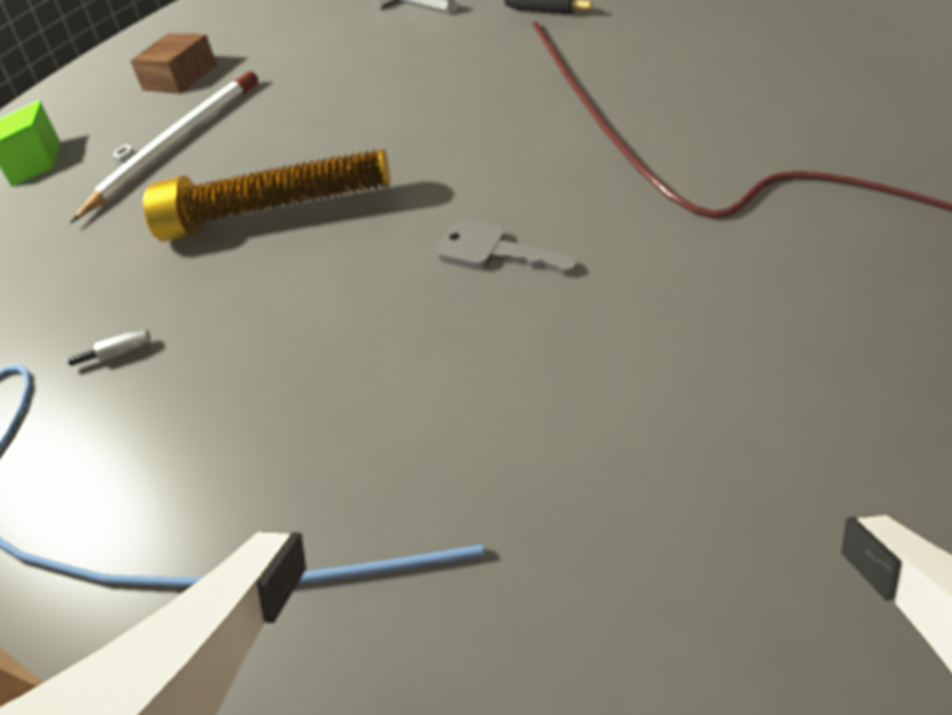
**Question:** In this image, how far are the gripper's fingertips from the bolt at pixel (257, 191)? Tell me briefly.
**Answer:** Roughly 19.3 cm.

**Question:** how much do we shift the wrist sideways to center the fingers on the key at pixel (489, 245)
Tell me briefly.
**Answer:** About 2.2 cm to the left, I think.

**Question:** How far away from the fingertips is the pencil at pixel (167, 142)? Tell me briefly.
**Answer:** That's about 29.1 cm.

**Question:** is the plug at pixel (114, 347) more right than the gripper fingers
**Answer:** No

**Question:** Please estimate how far the spot at pixel (414, 354) lies ahead of the gripper tips along its pointing axis. Tell me briefly.
**Answer:** 9.3 cm or so.

**Question:** Are the gripper and the spot at pixel (739, 464) aligned to within 2 cm?
**Answer:** No

